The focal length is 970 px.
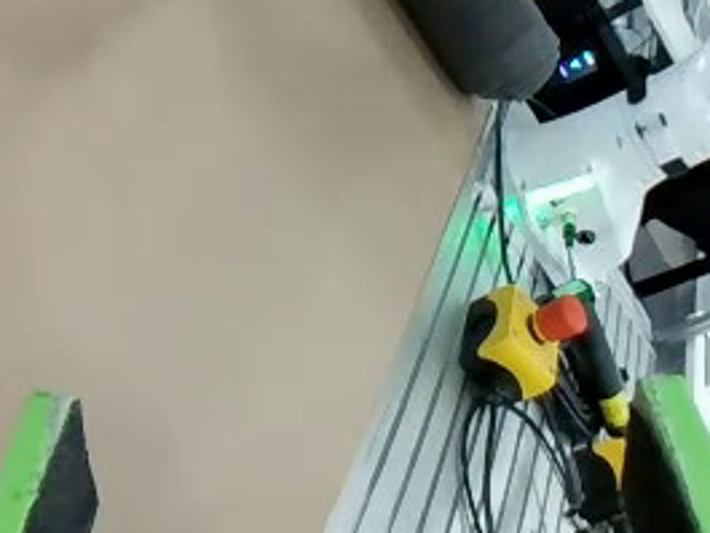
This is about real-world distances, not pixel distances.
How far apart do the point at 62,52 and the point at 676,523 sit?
13.02 inches

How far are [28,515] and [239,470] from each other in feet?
0.896

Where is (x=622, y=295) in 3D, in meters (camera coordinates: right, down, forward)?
(0.348, 0.043, 1.235)

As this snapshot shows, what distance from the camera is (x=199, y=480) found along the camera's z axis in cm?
36.2

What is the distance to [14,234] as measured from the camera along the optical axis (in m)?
0.330

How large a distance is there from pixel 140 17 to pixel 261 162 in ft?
0.297

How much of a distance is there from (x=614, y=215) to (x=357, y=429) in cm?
67.8

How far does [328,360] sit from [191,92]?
14.0cm

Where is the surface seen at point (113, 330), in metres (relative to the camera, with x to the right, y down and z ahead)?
(-0.089, 0.025, 0.354)

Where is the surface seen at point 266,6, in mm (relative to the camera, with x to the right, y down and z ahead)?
(-49, -143, 521)

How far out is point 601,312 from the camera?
1.134 metres

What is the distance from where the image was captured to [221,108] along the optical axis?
0.455 meters

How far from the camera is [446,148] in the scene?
2.097 feet

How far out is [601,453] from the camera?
3.133ft

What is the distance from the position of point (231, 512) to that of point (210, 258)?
0.359 feet

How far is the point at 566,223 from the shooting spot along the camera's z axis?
41.68 inches

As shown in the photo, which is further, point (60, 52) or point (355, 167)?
point (355, 167)

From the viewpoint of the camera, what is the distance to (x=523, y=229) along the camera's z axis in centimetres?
103.3

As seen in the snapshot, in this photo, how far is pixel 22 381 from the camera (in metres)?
0.313
